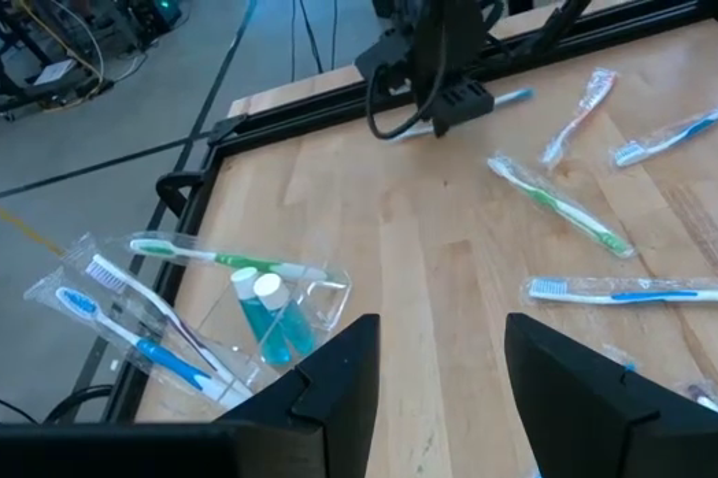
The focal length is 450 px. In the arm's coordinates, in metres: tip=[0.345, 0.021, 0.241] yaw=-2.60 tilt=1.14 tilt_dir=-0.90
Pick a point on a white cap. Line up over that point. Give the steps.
White cap: pixel (269, 288)
Spot straight below the gripper: below the image
Offset right in the image ≈ -0.162 m
Offset up in the image ≈ 0.166 m
Image right, in the arm's axes = (cos(yaw), sin(yaw)) = (cos(-2.60), sin(-2.60)) = (-0.857, -0.516)
Image up, in the arm's axes = (-sin(yaw), cos(yaw)) = (0.516, -0.857)
Move = offset right × image right + offset up × image up = -0.162 × (-0.857, -0.516) + 0.166 × (0.516, -0.857) = (0.224, -0.059) m
New position = tip + move = (0.345, 0.021) + (0.224, -0.059) = (0.569, -0.038) m
Distance to move = √(0.224² + (-0.059)²) = 0.232 m
Already lined up (within 0.02 m)? 0.232 ≥ 0.02, so no
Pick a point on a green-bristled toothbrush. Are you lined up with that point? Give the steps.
Green-bristled toothbrush: pixel (547, 196)
Spot straight below the gripper: below the image
Offset right in the image ≈ 0.080 m
Offset up in the image ≈ 0.289 m
Image right, in the arm's axes = (cos(yaw), sin(yaw)) = (cos(-2.60), sin(-2.60)) = (-0.857, -0.516)
Image up, in the arm's axes = (-sin(yaw), cos(yaw)) = (0.516, -0.857)
Move = offset right × image right + offset up × image up = 0.080 × (-0.857, -0.516) + 0.289 × (0.516, -0.857) = (0.081, -0.289) m
New position = tip + move = (0.345, 0.021) + (0.081, -0.289) = (0.426, -0.268) m
Distance to move = √(0.081² + (-0.289)²) = 0.300 m
Lined up (within 0.02 m)? 0.300 ≥ 0.02, so no
